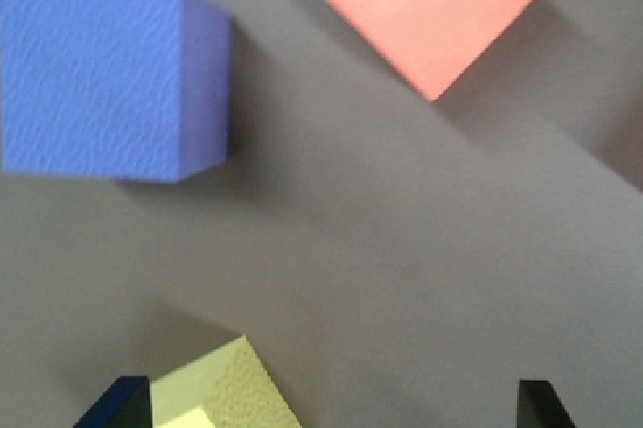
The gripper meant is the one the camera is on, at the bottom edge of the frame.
> How far is the purple foam block near (110, 81) laterally from where the fingertips are (cm)?
left by 7.4 centimeters
> Find how much the purple foam block near (110, 81) is above or below the end effector axis, per the wrist camera. I need it in cm.
up by 9.0 centimeters
